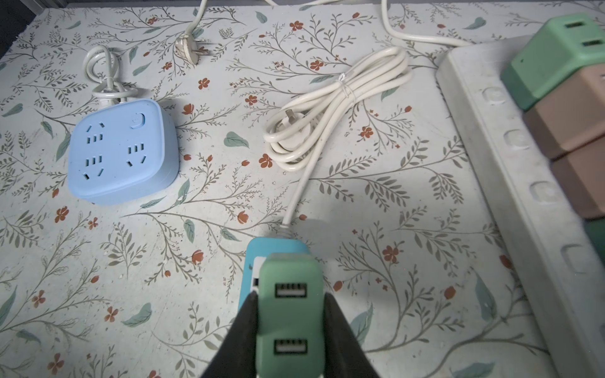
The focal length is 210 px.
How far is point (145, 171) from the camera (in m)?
0.204
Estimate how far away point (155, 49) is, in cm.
31.5
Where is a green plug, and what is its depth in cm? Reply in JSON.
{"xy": [290, 347], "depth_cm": 7.9}
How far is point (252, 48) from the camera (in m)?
0.288
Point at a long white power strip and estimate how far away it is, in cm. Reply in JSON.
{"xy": [477, 63], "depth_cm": 19.6}
